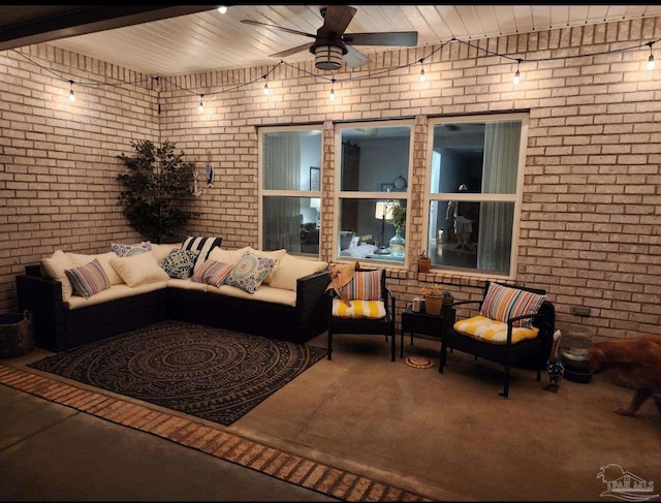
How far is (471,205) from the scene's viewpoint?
4531 mm

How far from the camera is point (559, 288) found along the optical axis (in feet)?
13.1

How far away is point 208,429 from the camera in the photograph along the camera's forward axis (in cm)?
268

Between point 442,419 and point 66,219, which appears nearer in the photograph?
point 442,419

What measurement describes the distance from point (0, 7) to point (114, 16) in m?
0.82

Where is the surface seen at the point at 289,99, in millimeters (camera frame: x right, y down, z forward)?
(-484, -1802, 5070)

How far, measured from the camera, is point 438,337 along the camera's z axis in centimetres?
410

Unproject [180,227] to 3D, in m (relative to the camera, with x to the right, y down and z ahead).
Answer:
(-2.05, -0.32, 5.84)

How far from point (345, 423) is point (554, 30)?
377 cm

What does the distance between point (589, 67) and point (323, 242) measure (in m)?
3.10

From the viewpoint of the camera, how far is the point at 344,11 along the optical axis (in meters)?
2.82

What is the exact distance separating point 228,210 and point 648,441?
188 inches

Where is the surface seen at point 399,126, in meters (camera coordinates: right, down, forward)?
(0.76, -1.38, 4.70)

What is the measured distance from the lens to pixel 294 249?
5.57m

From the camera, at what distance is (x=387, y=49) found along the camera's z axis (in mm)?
4449

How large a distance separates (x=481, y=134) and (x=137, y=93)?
4356 millimetres

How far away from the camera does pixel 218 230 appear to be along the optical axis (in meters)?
5.73

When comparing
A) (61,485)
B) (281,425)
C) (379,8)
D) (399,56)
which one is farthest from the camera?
(399,56)

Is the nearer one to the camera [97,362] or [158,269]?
[97,362]

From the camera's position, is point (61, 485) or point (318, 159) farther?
point (318, 159)

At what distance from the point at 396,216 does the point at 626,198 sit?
2172mm

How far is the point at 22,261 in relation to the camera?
4.47m

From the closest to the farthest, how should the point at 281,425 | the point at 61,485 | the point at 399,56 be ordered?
the point at 61,485
the point at 281,425
the point at 399,56
